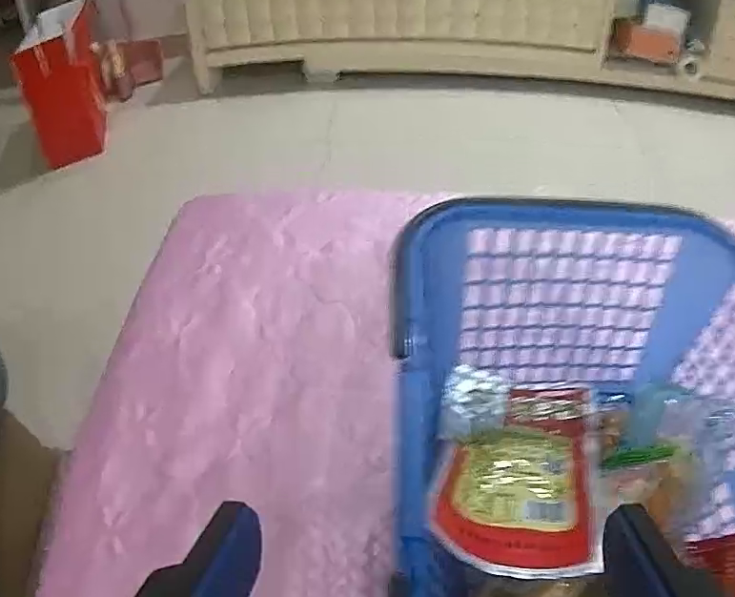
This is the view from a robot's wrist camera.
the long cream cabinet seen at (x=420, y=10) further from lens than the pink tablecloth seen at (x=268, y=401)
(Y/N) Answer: Y
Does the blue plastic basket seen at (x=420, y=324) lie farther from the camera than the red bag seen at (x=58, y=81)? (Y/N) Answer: N
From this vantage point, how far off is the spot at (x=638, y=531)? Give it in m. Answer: 0.095 meters
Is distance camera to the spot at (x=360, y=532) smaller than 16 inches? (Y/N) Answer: Y
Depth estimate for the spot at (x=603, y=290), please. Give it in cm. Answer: 29.7 centimeters
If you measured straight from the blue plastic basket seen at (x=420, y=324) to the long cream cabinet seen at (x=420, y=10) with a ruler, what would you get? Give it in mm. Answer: 1403 millimeters
